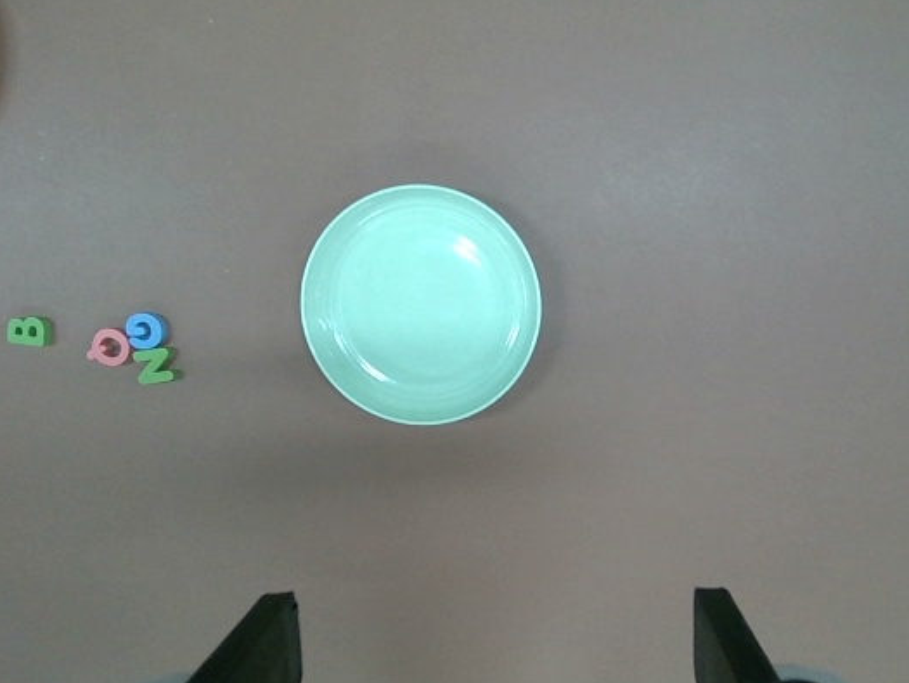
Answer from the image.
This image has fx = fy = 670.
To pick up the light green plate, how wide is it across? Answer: 196 millimeters
